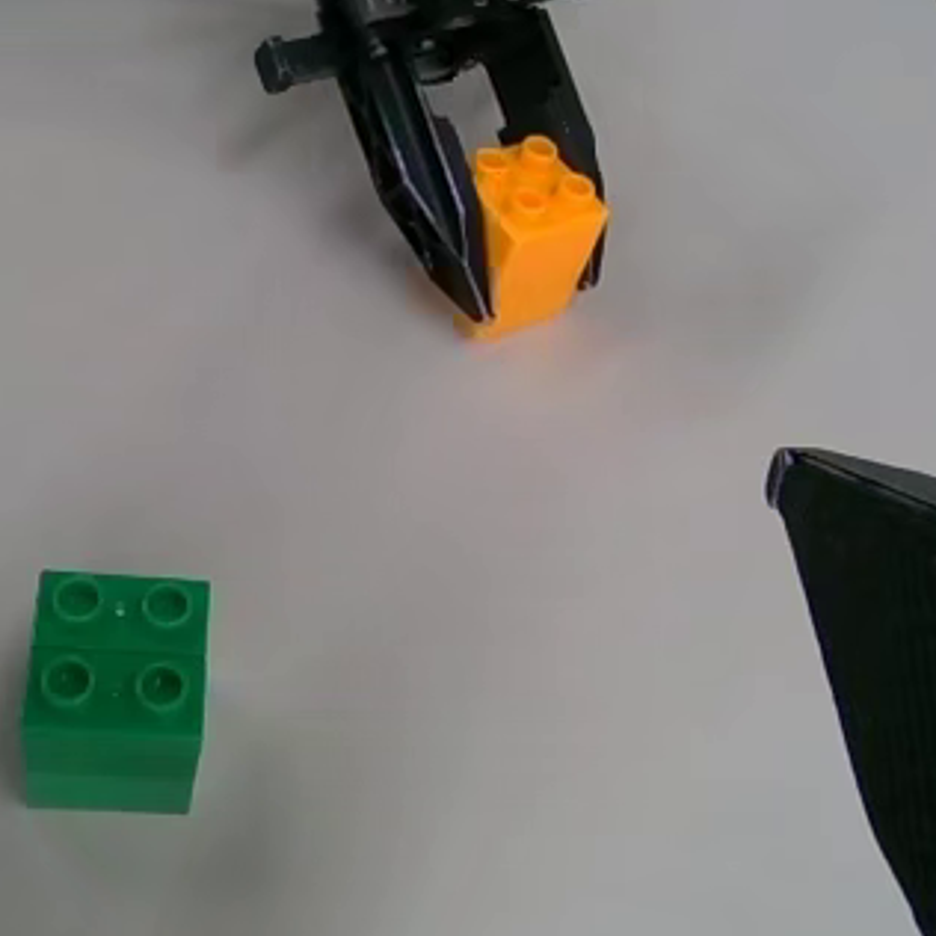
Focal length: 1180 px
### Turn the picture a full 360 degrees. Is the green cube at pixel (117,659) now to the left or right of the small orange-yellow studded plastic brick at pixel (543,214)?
Left.

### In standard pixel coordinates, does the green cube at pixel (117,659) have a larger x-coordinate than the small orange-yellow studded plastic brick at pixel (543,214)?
No.

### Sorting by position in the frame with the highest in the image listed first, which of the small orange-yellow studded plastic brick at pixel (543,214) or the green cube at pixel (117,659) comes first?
The small orange-yellow studded plastic brick.

